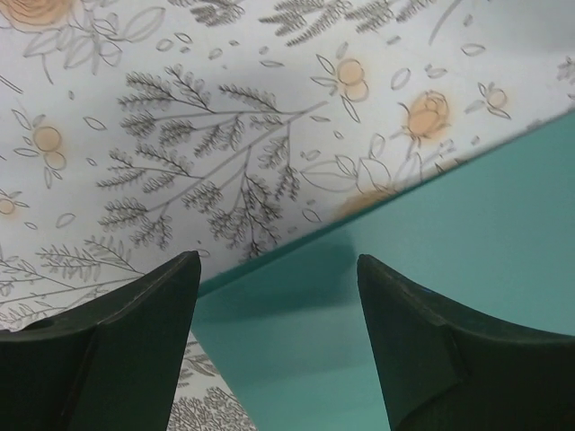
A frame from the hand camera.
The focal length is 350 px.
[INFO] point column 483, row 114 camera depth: 6.0 inches
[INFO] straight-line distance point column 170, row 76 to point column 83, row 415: 5.1 inches
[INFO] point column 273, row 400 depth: 7.5 inches
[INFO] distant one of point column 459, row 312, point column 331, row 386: point column 331, row 386
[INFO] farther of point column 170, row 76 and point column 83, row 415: point column 170, row 76
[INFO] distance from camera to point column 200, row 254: 6.9 inches
